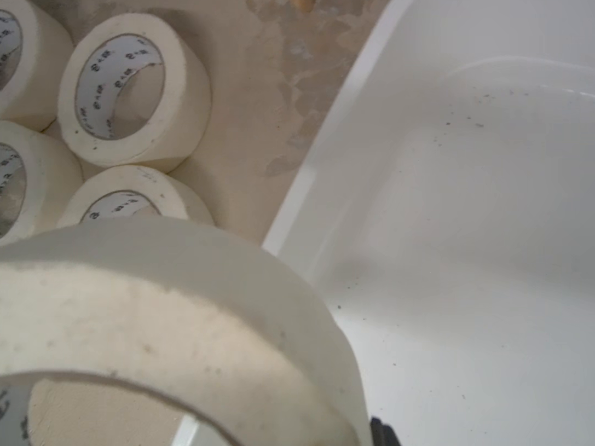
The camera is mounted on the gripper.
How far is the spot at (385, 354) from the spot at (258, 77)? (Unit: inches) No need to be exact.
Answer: 9 in
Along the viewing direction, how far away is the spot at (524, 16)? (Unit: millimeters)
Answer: 215 mm
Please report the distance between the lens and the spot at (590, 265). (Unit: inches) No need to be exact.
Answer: 8 in
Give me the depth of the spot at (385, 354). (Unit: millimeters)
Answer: 238 mm
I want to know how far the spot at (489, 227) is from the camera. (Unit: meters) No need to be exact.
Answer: 0.23 m
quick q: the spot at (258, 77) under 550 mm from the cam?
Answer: yes
